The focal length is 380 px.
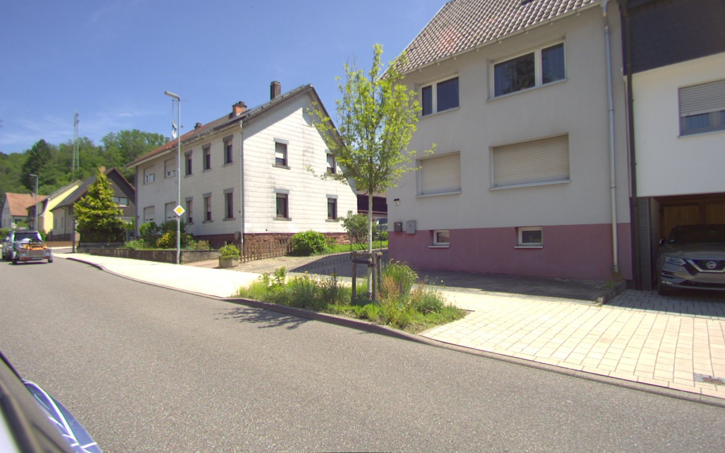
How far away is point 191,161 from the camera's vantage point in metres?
24.7

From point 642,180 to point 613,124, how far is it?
155cm

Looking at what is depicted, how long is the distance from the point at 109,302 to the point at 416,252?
909cm

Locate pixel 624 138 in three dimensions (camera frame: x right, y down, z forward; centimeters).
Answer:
(667, -210, 937)

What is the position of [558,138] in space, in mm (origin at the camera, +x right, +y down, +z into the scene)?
(5694, -2382, 10641)

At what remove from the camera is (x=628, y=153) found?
367 inches

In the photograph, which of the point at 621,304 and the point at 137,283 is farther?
the point at 137,283

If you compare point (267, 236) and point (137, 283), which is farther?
point (267, 236)

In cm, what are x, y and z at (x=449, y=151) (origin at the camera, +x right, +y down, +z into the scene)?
(308, -236, 1250)

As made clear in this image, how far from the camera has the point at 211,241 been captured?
22777 mm

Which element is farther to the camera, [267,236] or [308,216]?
[308,216]

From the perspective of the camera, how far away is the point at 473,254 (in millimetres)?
11896

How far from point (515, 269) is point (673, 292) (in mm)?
3642

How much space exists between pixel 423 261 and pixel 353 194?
14773 mm

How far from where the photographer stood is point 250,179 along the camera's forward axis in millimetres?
20884

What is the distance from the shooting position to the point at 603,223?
9.62 meters

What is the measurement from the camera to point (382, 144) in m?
6.58

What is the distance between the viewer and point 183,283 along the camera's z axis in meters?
11.5

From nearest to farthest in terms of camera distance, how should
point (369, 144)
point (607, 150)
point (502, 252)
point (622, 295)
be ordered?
point (369, 144) < point (622, 295) < point (607, 150) < point (502, 252)

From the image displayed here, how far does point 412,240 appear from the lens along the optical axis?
44.1 ft

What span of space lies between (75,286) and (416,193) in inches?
438

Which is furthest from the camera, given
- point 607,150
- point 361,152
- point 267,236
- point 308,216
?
point 308,216

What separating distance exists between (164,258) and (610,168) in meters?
19.5
